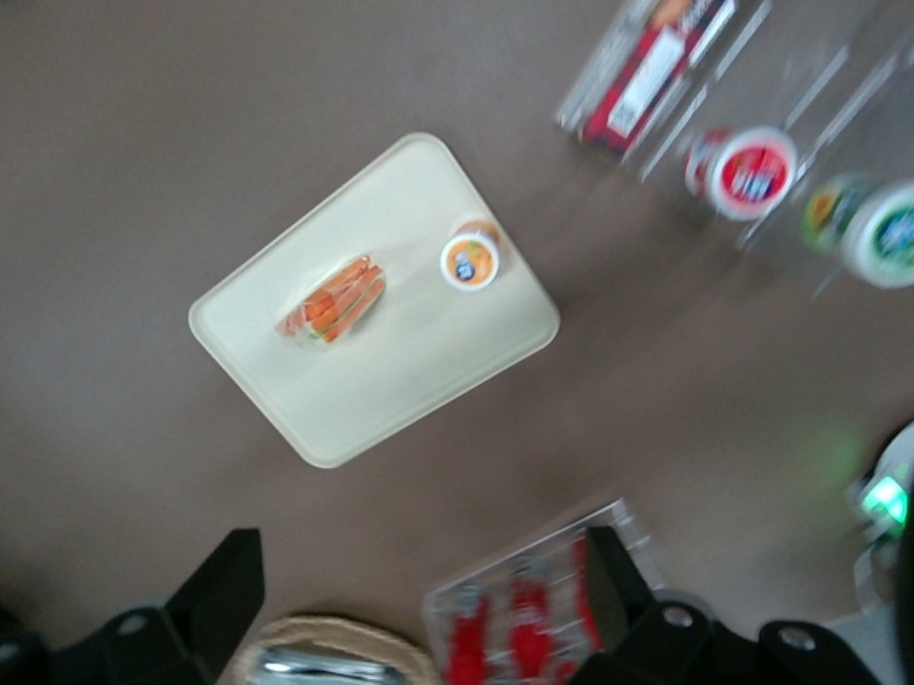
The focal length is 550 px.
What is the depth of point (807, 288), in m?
0.57
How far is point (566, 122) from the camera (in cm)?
53.3
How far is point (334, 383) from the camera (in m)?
0.67
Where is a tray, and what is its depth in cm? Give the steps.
Location: (430, 341)
Edges: (302, 218), (448, 402)
Apparent size = sqrt((448 - 302)**2 + (402 - 218)**2) = 235 px
True size ~ 26.8 cm
Distance = focal length * true size / apparent size = 550 * 26.8 / 235 = 62.7 cm
